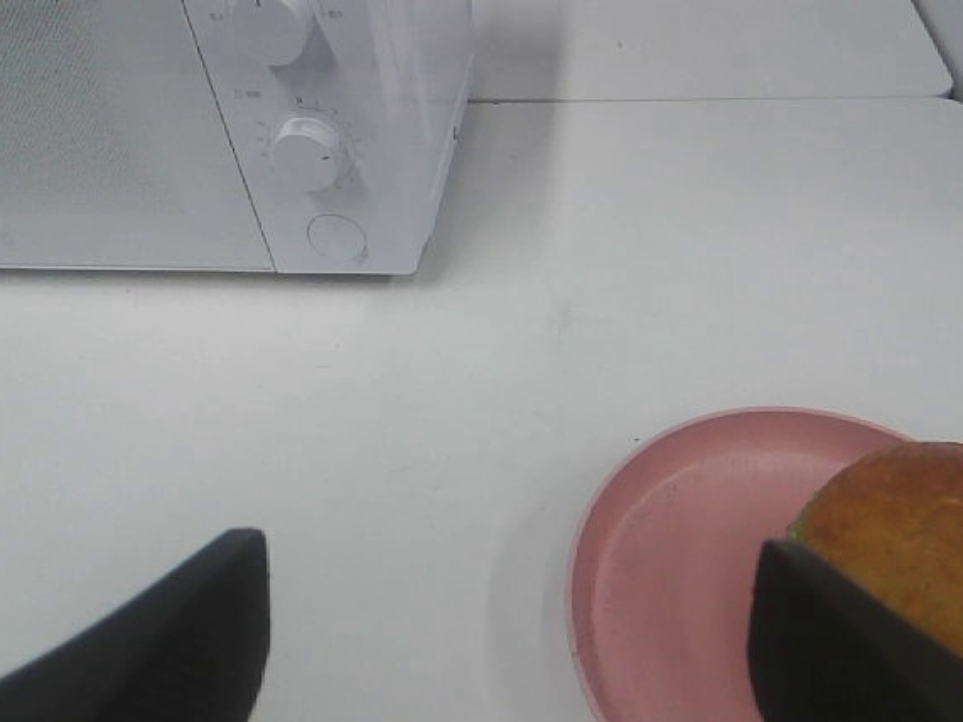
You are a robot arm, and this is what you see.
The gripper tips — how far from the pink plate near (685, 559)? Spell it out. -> Twenty-nine centimetres.
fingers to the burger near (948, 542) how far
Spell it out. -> Twenty-one centimetres.
